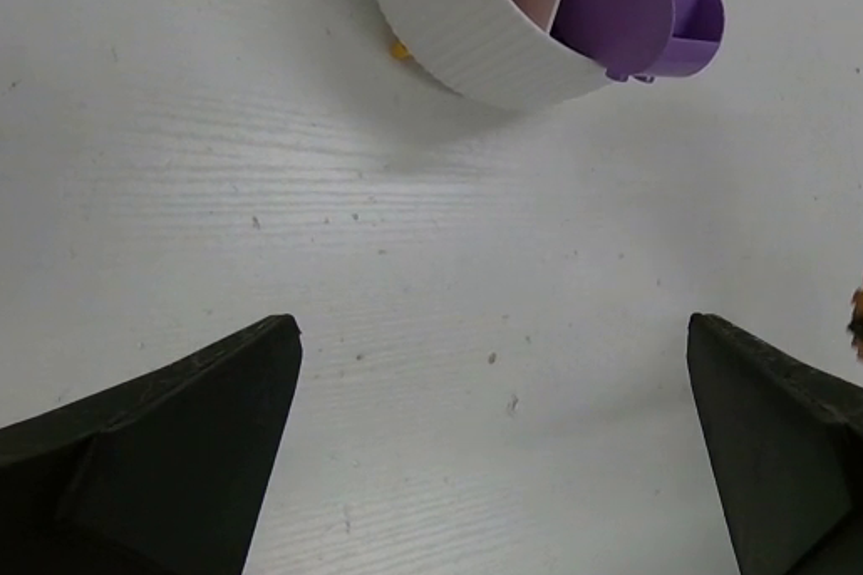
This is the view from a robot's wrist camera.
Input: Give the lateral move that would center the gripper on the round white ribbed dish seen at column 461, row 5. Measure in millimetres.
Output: left 14 mm
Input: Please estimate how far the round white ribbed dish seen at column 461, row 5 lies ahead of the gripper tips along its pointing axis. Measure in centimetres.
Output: about 15.2 cm
